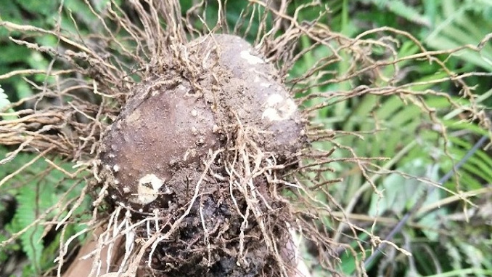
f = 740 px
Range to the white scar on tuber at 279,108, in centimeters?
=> About 37.1 cm from the camera.
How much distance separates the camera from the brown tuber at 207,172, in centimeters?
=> It's roughly 35.8 cm from the lens.
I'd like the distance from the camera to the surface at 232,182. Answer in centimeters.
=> About 35.4 cm.
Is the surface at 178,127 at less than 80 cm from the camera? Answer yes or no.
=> yes
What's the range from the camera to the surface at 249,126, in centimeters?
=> 36.3 cm, roughly.
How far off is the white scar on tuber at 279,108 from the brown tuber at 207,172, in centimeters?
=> Somewhere around 4.9 cm.
